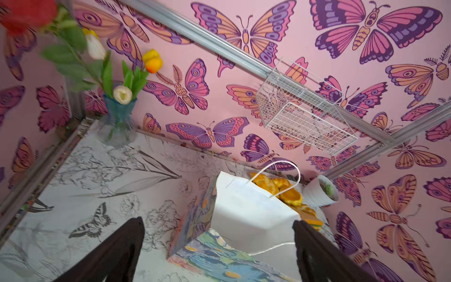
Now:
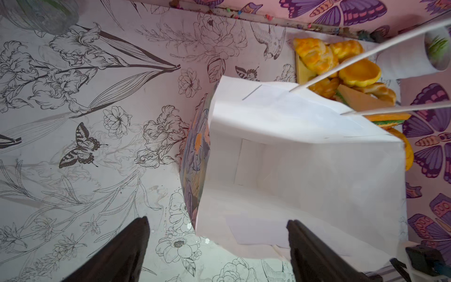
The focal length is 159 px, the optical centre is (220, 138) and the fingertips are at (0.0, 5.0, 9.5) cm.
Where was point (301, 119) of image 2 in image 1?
[254, 202]
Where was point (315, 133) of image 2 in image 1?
[264, 216]
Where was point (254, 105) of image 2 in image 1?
[231, 191]
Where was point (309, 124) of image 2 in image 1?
[259, 206]
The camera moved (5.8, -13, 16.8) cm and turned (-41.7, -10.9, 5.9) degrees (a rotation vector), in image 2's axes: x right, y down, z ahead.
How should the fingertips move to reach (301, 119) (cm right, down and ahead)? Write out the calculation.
Same point in image 1: (254, 202)
Lens distortion: small, but non-square pixels can throw off triangulation
Depth ≈ 19.4 cm
Right of the camera ≈ 9.9 cm
Down from the camera ≈ -2.1 cm
From the fingertips = (right, down, depth) - fingertips = (9.9, -2.1, 19.4) - (0.0, 5.0, 9.5) = (9.9, -7.1, 9.9) cm
Between the fingers? no
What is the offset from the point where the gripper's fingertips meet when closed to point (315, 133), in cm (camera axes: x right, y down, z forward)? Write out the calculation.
Same point in image 1: (264, 216)
Lens distortion: small, but non-square pixels can throw off triangulation
Depth ≈ 22.4 cm
Right of the camera ≈ 13.5 cm
Down from the camera ≈ -0.6 cm
From the fingertips = (right, down, depth) - fingertips = (13.5, -0.6, 22.4) - (0.0, 5.0, 9.5) = (13.5, -5.6, 12.9) cm
Between the fingers? no
